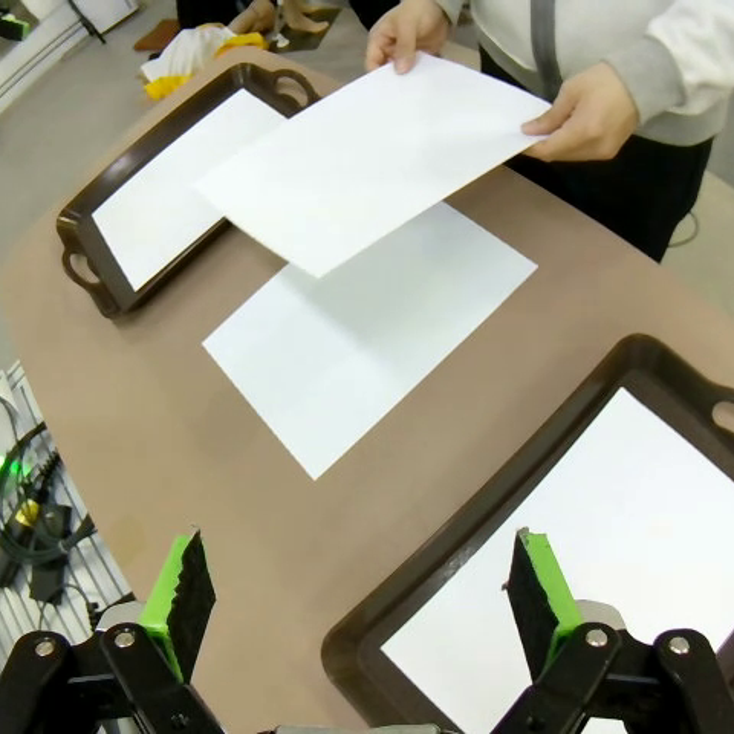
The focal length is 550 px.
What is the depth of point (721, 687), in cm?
6.8
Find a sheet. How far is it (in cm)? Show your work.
Position in the image: (321, 352)
Opposite edges: (257, 412), (466, 219)
Size in the image = √((466 - 257)² + (412 - 219)²) = 284 px
True size ≈ 29.2 cm
Depth = focal length · true size / size in the image = 550 · 29.2 / 284 = 56.5 cm
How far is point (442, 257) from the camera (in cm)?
54.4
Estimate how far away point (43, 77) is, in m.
2.971
